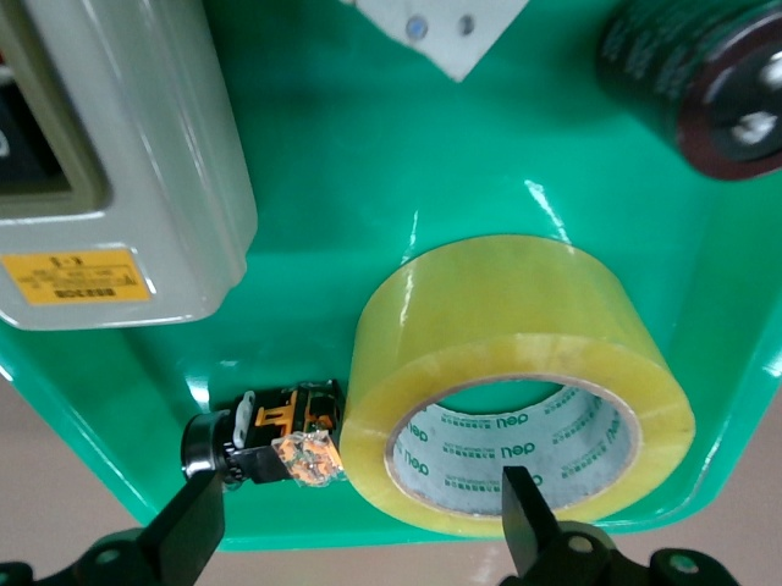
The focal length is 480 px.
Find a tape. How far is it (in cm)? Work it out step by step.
Location: (490, 318)
Edge pixels: (346, 410), (662, 358)
Size in the image = √((662 − 346)² + (410 − 358)²) = 320 px
True size ≈ 9.1 cm
Distance = focal length × true size / size in the image = 480 × 9.1 / 320 = 13.7 cm
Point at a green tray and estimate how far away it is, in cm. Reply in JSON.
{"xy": [384, 161], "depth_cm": 14.3}
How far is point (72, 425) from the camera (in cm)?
17.6
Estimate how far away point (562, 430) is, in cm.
19.2
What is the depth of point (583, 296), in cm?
13.7
